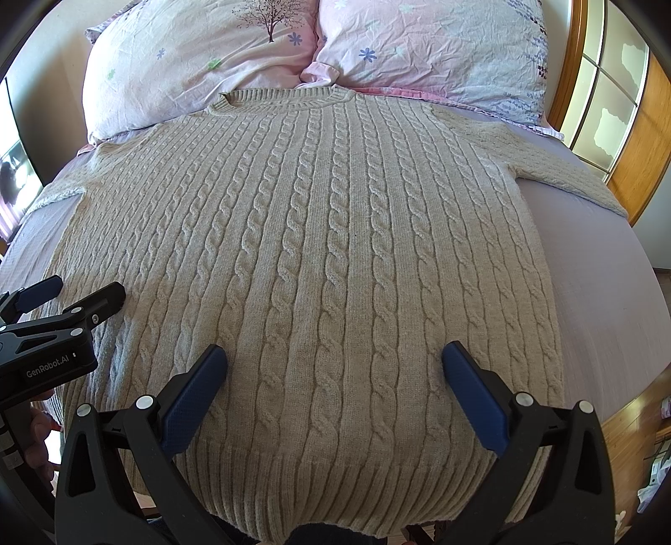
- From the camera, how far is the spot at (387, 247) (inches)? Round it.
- 6 in.
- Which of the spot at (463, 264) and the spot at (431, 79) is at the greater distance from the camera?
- The spot at (431, 79).
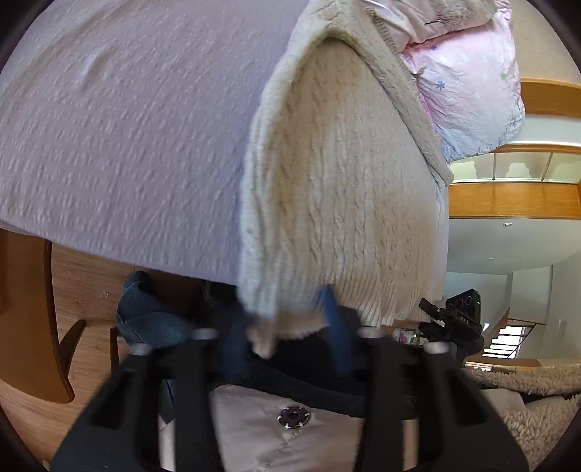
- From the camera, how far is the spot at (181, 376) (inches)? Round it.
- 2 in.
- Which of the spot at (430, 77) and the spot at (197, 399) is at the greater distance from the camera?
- The spot at (430, 77).
